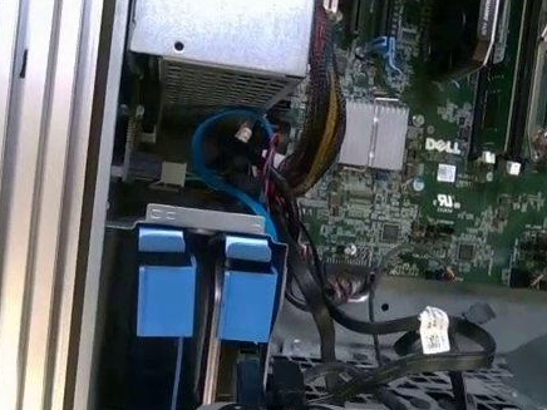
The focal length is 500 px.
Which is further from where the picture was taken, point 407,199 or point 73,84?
point 407,199

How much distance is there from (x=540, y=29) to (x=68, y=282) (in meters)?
0.366

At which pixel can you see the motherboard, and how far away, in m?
[415, 211], 0.348 m

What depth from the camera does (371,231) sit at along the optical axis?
0.341 meters

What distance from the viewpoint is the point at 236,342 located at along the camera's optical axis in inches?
7.39

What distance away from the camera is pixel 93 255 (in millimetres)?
159

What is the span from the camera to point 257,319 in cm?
18.5

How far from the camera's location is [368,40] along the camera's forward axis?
1.100 feet

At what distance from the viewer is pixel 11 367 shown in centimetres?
30.8

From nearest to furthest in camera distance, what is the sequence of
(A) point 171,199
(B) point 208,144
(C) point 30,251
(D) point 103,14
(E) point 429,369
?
(D) point 103,14, (E) point 429,369, (A) point 171,199, (B) point 208,144, (C) point 30,251

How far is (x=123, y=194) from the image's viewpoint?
7.66 inches

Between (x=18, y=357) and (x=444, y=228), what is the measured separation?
0.300 metres

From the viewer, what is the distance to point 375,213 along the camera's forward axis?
34.1cm

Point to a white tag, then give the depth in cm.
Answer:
[433,330], 23.0 cm

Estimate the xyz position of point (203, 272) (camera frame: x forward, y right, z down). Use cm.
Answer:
(18.7, -2.7, 2.6)

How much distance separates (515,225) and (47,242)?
0.324 meters

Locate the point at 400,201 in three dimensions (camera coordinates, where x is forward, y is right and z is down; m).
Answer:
(0.345, 0.085, -0.002)

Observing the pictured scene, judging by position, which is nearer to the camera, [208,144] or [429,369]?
[429,369]

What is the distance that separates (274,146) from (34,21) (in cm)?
19.3
